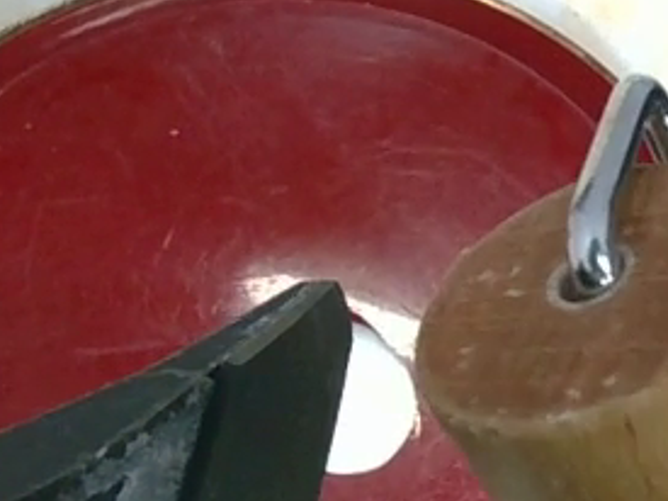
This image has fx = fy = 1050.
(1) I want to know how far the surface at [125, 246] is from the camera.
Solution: 0.345 m
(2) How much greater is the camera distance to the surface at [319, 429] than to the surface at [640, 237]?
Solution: 0.045 m
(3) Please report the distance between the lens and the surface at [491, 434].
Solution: 0.093 m
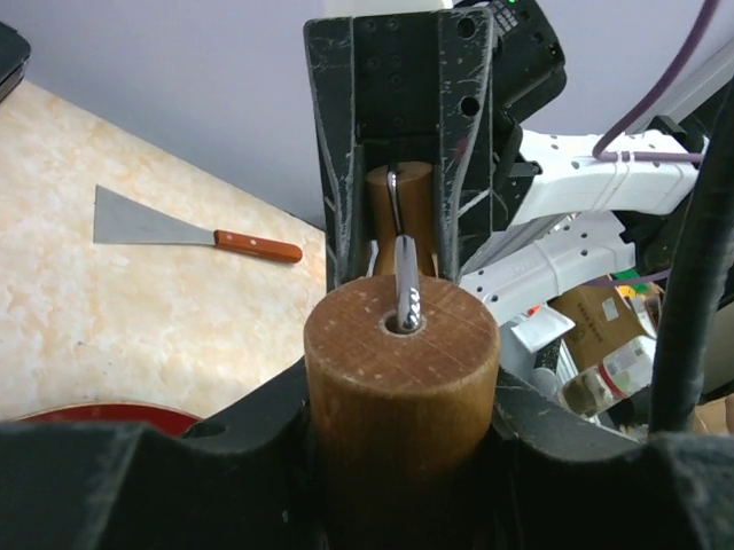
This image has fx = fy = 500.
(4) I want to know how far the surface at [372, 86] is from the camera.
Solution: 0.209 m
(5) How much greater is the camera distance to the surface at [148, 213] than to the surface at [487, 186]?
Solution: 0.340 m
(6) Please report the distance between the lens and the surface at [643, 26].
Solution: 0.628 m
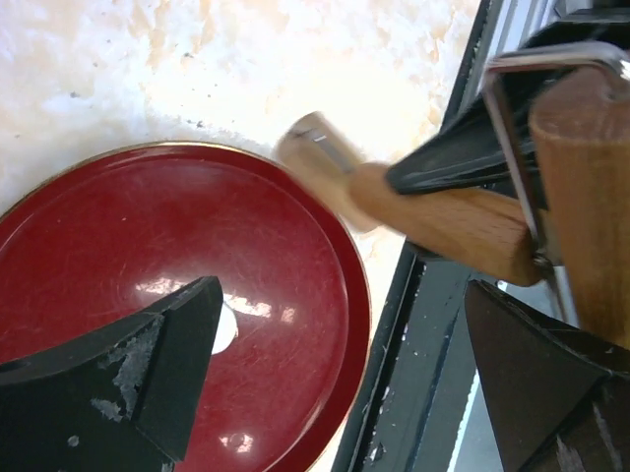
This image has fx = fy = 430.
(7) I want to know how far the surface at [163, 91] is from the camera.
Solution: 0.320 m
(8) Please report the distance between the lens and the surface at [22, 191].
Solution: 0.288 m
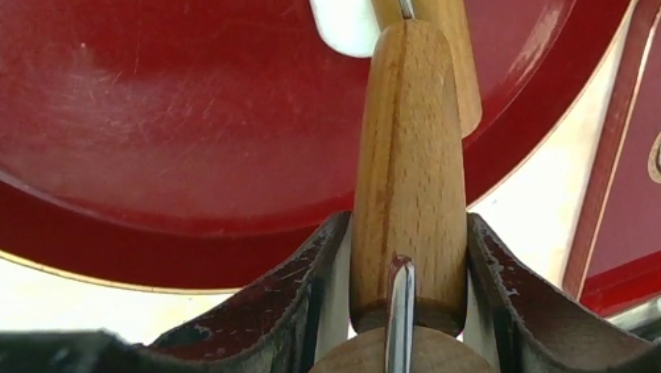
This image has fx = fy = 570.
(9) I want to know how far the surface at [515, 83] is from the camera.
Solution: 0.263 m
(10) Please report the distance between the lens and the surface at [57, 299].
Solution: 0.242 m
